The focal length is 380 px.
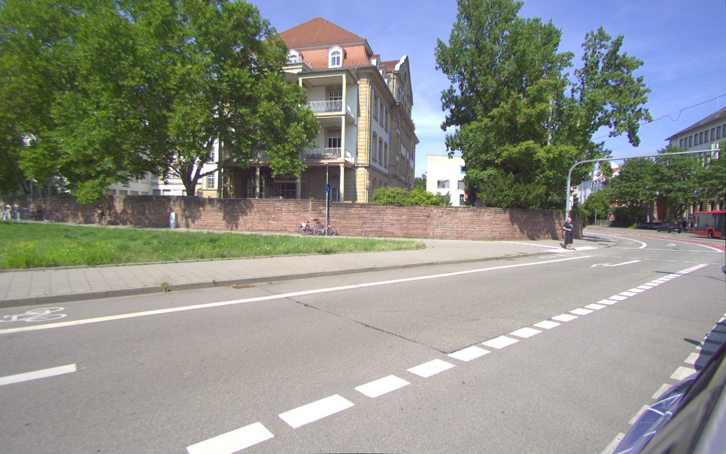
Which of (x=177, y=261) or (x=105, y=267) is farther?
(x=177, y=261)

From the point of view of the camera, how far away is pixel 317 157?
35.7m

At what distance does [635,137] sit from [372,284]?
25.7m

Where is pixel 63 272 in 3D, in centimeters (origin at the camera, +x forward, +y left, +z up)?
(861, 676, -109)

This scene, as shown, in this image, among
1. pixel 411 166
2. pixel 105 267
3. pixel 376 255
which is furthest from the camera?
pixel 411 166

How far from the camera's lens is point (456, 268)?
12351 millimetres

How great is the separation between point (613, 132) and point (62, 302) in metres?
31.9

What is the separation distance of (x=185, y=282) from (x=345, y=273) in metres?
4.26

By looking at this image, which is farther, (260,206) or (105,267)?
(260,206)

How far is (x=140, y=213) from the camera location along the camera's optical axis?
95.7 feet

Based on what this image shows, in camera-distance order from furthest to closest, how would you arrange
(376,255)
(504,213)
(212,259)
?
(504,213)
(376,255)
(212,259)

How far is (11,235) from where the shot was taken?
15.6 m

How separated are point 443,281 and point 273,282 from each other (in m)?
4.22

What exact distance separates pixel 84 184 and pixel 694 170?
89.3 m

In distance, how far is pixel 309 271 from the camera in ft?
33.5

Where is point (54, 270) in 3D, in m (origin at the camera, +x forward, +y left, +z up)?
(8.79, 7.11, -1.07)

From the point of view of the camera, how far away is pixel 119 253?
1108cm

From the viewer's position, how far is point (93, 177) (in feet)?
102

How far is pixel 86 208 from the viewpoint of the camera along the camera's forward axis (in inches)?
1233

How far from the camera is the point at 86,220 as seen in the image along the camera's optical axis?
1238 inches

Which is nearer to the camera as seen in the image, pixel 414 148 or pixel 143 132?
pixel 143 132

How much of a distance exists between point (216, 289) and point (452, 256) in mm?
9558

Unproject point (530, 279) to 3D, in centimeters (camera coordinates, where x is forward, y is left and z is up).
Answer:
(1005, -462, -147)
